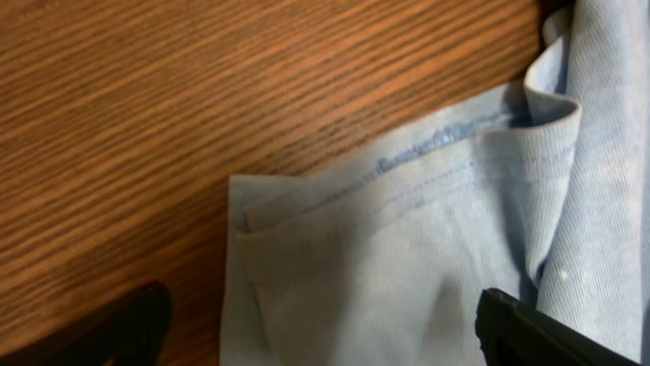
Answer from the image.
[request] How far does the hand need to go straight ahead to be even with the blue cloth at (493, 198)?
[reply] 0.033 meters.
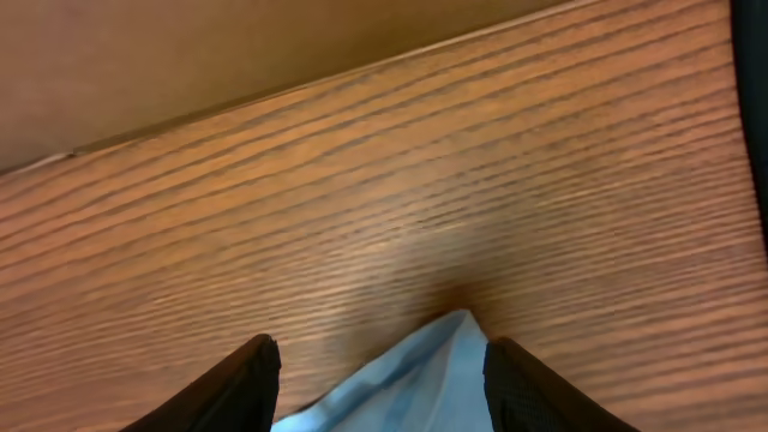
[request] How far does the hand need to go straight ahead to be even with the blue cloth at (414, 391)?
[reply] 0.040 meters.
